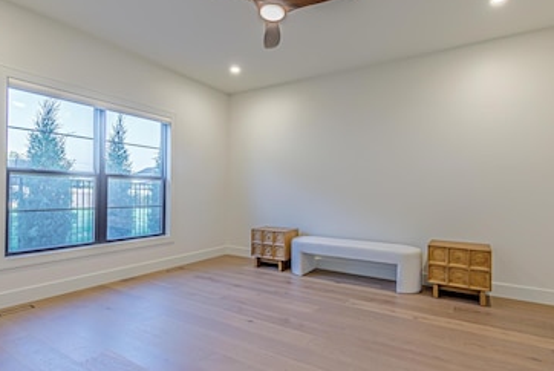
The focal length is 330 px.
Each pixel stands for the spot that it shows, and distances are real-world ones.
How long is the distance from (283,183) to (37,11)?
339 centimetres

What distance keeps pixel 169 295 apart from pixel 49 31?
2.85 metres

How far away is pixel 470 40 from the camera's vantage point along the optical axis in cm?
352

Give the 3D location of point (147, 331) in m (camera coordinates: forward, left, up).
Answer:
(2.49, 0.99, -1.10)

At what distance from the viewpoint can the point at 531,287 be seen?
3.30 meters

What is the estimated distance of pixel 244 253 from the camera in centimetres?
525

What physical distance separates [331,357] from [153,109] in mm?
3511

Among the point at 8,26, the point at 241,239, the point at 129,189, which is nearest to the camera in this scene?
the point at 8,26

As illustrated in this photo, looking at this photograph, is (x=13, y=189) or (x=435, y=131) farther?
(x=435, y=131)

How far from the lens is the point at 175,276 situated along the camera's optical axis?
13.2 feet

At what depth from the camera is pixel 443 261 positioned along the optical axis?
339cm

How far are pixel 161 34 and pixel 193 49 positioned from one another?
444 mm

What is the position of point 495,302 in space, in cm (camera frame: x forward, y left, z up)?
(327, -213, -114)

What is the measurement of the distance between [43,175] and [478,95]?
4.59 metres

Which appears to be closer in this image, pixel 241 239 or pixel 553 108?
pixel 553 108

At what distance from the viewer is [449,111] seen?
12.2 feet

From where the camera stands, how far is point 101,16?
3.09m

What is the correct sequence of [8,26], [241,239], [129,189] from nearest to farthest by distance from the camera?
[8,26] → [129,189] → [241,239]

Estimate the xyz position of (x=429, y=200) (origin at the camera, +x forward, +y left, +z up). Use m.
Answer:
(3.83, -1.74, -0.16)

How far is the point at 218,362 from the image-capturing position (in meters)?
2.07

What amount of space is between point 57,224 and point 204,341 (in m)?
2.14

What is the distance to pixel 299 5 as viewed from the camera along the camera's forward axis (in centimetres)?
246
